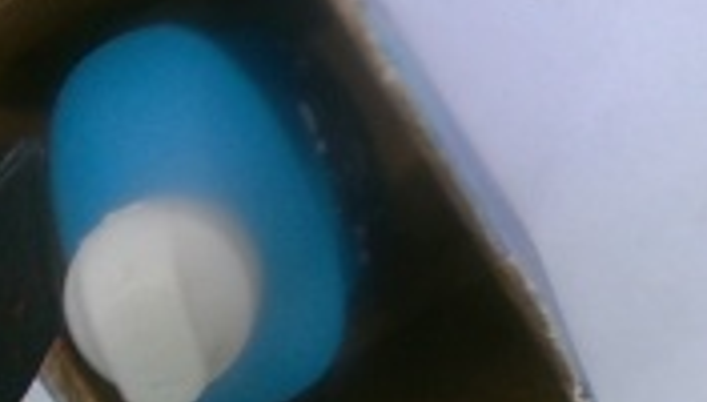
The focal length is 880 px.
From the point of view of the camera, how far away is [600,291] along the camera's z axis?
0.34 m

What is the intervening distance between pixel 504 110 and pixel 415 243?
0.06 metres

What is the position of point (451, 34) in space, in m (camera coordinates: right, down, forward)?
(0.037, -0.063, 0.323)

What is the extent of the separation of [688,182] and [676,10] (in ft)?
0.21

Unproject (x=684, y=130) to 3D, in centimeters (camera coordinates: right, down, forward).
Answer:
(12.5, -2.7, 32.6)

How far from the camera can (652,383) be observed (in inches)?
13.66

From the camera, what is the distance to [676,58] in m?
0.32

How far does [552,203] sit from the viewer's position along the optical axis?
1.098 feet

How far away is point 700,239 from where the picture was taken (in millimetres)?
334

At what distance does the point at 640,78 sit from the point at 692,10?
0.103 ft

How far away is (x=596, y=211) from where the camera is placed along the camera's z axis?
1.097 feet

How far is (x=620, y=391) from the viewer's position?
0.35 metres

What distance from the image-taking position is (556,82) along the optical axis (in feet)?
1.07

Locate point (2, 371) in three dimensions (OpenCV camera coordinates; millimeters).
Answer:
(-34, 17, 87)

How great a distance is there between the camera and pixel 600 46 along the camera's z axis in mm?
321
